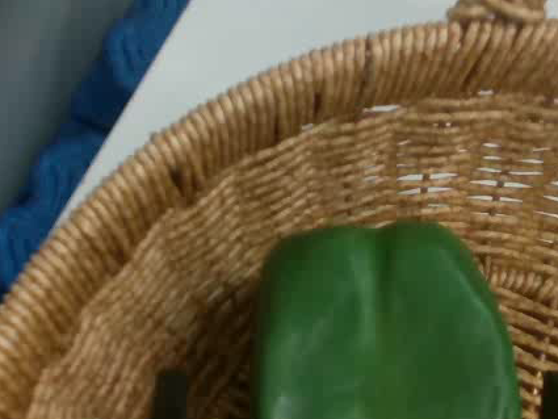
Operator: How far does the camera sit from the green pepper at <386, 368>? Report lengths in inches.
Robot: 6.9
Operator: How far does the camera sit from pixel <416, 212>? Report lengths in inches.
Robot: 9.7
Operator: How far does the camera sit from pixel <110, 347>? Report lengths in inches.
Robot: 8.2
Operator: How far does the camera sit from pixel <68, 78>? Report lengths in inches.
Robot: 25.9
